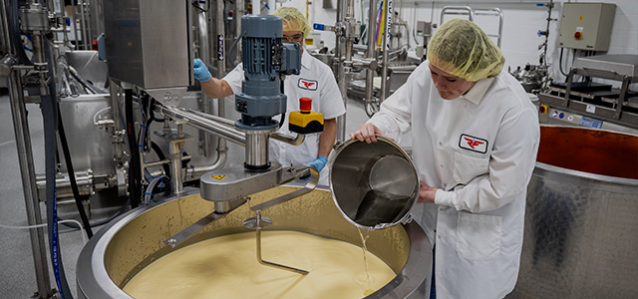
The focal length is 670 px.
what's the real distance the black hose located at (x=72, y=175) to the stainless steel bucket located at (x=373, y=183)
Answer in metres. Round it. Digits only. 1.4
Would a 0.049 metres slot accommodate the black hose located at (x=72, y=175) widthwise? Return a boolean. true
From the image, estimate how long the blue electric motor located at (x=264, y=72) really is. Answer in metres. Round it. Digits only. 0.3
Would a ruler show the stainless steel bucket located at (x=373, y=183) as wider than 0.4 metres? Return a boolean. false
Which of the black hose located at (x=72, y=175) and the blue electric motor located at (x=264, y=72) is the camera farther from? black hose
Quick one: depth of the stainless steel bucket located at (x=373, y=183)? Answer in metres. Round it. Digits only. 2.5
